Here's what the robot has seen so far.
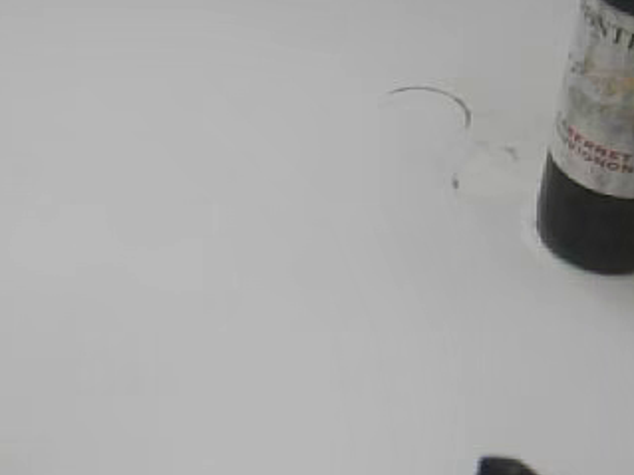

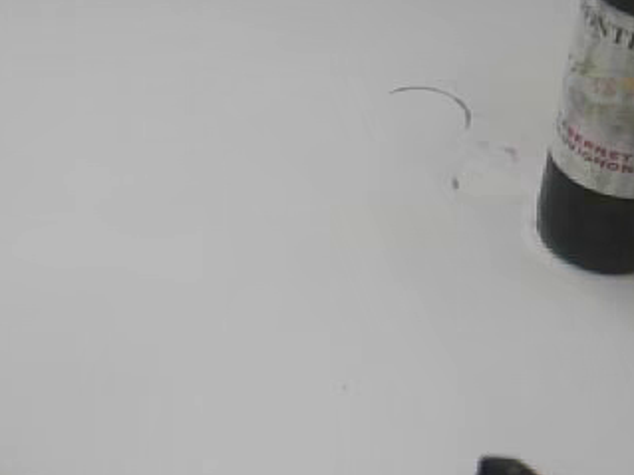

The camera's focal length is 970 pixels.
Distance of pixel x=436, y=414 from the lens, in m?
0.395 m.
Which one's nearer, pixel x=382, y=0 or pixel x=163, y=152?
Pixel x=163, y=152.
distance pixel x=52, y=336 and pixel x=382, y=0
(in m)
0.304 m.
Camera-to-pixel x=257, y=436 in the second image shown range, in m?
0.386 m.
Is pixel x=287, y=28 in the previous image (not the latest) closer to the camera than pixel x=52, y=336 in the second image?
No.
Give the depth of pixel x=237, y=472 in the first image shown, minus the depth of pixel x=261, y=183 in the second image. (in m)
-0.115 m.
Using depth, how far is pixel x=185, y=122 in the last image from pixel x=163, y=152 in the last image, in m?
0.026 m.
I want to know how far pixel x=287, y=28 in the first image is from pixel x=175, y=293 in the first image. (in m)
0.214 m.
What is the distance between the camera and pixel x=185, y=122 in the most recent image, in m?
0.524 m.
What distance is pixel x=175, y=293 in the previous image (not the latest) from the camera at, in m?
0.439 m.
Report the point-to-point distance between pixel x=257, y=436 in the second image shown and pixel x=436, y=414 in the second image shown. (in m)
0.072 m.
